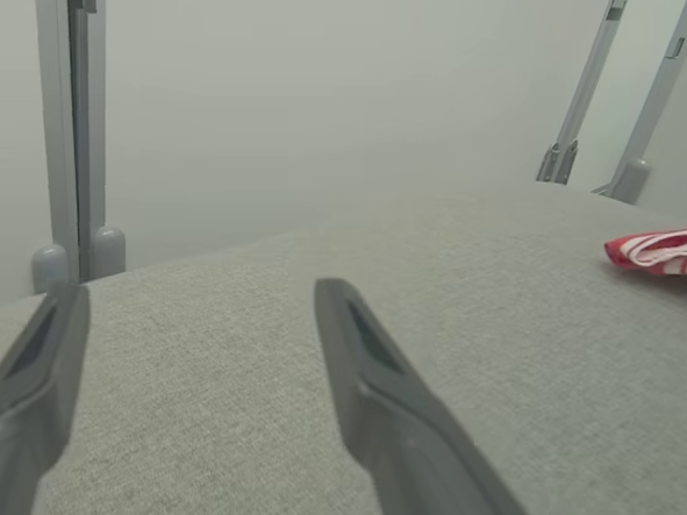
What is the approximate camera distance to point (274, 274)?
336 mm

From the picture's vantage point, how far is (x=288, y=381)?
0.245 meters

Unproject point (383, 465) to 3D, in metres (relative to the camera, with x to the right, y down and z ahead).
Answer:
(0.005, 0.028, 0.080)

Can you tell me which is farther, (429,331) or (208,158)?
(208,158)

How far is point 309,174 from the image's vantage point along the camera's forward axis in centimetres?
79.5

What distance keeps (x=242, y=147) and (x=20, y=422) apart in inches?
25.41

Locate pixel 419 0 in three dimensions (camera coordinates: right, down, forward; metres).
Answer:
(0.099, -0.345, 0.792)

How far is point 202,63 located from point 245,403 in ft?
1.552

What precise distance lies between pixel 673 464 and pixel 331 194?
2.069ft

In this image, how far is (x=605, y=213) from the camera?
533 millimetres

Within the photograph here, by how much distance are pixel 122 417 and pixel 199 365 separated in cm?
4.6

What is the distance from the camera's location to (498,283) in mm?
379

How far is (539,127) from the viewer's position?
1.172 metres

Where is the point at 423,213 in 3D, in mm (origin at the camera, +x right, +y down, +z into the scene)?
(61, -35, 471)

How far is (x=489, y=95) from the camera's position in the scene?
39.77 inches

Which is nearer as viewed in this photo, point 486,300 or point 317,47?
point 486,300

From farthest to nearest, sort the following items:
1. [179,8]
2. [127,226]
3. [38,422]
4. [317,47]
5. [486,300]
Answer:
[317,47] → [127,226] → [179,8] → [486,300] → [38,422]

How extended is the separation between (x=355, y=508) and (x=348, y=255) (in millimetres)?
204

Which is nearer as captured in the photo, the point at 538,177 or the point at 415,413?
the point at 415,413

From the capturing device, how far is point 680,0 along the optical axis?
1059mm

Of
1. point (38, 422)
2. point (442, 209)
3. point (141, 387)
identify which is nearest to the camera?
point (38, 422)

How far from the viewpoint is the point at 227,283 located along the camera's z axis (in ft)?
1.053

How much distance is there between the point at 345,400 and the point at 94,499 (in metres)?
0.129
